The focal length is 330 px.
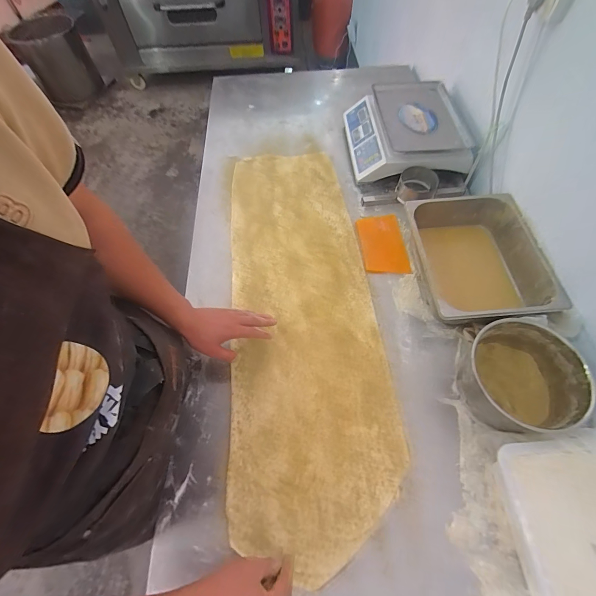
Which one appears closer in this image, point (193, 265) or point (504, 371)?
point (504, 371)

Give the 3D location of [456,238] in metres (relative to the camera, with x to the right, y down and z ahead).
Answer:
(0.422, -0.161, 0.858)

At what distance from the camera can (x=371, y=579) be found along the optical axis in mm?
554

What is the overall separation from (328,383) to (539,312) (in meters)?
0.443

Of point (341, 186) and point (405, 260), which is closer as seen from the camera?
point (405, 260)

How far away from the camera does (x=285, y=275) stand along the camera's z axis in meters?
0.813

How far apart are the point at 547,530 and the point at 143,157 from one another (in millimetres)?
2809

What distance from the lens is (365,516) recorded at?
0.578 m

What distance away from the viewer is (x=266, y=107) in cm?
120.1

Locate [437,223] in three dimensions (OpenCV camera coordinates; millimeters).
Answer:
(371, -202, 858)

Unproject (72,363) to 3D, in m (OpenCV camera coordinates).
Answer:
(-0.220, 0.062, 0.325)

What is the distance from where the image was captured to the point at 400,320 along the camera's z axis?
2.502 feet

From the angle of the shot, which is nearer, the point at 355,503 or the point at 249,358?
the point at 355,503

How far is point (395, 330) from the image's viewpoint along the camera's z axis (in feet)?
2.455

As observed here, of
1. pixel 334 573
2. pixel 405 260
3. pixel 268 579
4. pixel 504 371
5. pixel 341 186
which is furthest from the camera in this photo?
pixel 341 186

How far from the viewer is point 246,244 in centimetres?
86.3

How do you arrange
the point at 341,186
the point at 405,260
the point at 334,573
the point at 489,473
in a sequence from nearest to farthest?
the point at 334,573, the point at 489,473, the point at 405,260, the point at 341,186

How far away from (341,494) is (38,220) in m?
0.599

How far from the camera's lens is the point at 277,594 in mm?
469

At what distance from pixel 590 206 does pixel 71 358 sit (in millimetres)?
1385

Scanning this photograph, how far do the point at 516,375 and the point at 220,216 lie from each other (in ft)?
2.692

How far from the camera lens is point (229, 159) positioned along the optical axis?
1.061 m

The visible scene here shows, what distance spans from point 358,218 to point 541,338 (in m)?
0.504
